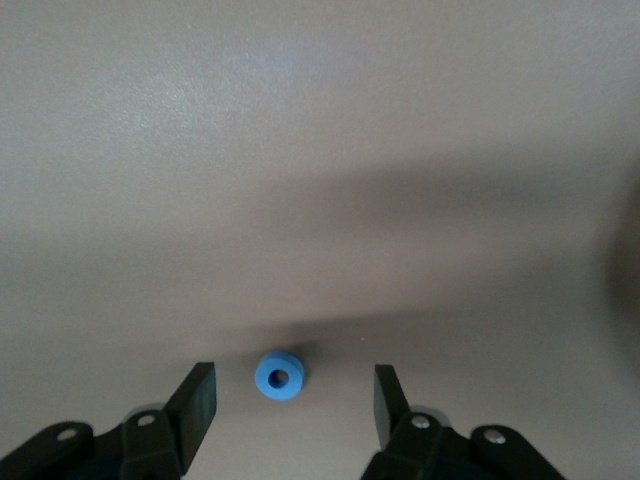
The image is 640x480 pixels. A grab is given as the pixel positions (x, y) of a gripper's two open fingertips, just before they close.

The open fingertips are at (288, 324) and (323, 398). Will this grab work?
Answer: No

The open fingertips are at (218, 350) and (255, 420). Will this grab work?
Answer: No

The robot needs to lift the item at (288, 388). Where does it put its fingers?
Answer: [[238, 358], [323, 382]]

